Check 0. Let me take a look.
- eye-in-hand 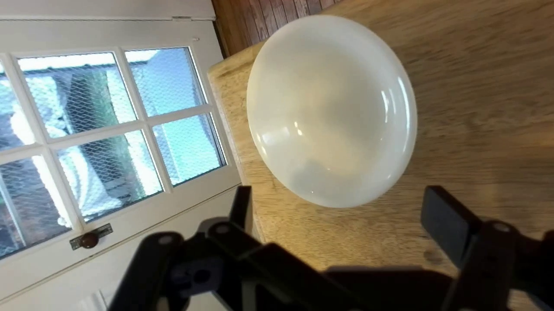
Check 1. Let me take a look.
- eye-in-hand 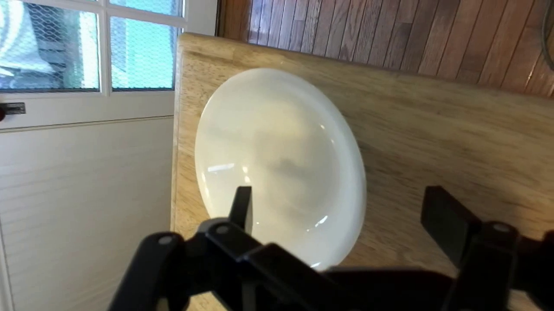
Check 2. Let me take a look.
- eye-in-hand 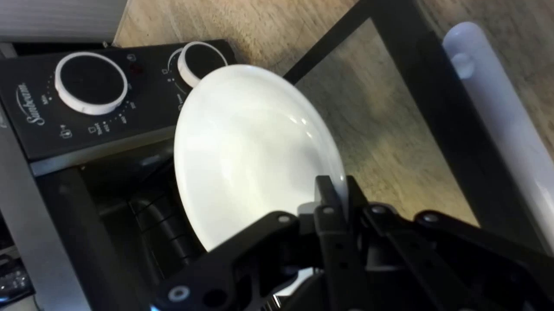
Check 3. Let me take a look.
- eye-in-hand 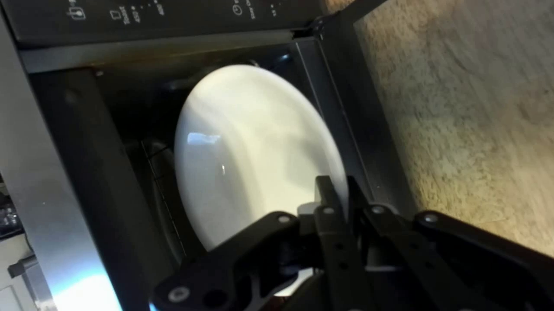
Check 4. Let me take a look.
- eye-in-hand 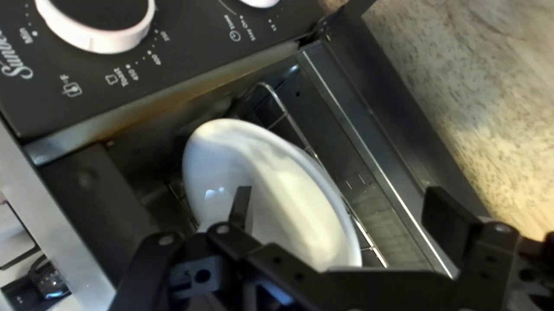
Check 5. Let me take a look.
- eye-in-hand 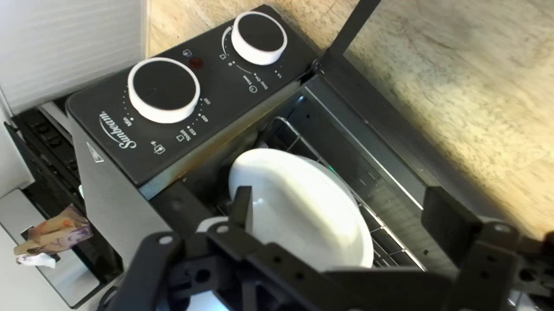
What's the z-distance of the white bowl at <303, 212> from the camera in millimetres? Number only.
295
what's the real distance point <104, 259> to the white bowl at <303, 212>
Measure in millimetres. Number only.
1702
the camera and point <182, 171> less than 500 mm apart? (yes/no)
yes
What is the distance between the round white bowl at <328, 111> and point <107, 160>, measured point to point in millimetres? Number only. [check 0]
1090
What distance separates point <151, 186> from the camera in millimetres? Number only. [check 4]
330
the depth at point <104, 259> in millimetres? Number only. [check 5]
1642
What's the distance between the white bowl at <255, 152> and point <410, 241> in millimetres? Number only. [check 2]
120
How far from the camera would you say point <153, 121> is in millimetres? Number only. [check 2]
248
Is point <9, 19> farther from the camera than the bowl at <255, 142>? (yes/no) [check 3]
no
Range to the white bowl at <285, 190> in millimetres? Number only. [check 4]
204
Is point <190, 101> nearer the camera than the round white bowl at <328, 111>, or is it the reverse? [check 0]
round white bowl at <328, 111>
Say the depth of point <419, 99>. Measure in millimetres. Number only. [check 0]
206
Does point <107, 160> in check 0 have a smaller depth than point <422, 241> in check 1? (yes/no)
no
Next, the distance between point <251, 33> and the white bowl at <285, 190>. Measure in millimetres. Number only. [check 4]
97
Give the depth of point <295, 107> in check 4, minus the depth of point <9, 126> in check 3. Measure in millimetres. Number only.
81
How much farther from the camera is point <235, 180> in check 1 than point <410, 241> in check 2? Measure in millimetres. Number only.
137
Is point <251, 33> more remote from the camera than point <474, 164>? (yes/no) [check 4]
no
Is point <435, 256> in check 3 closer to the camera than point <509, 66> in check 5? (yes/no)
yes
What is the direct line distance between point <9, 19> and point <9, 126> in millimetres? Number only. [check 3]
78
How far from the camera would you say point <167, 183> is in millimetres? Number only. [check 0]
1244
